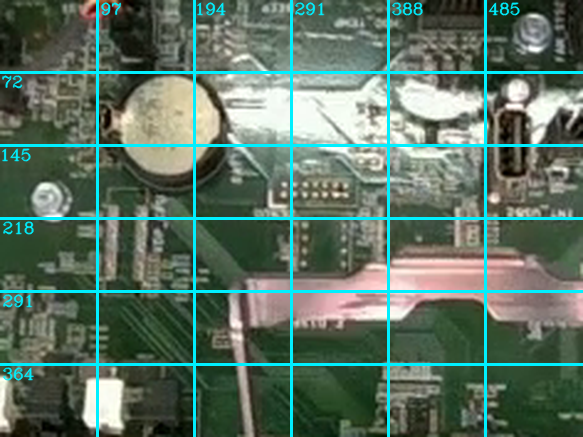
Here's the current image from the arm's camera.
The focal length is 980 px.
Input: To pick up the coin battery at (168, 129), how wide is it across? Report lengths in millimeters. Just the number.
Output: 22
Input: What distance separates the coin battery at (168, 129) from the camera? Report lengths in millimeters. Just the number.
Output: 187
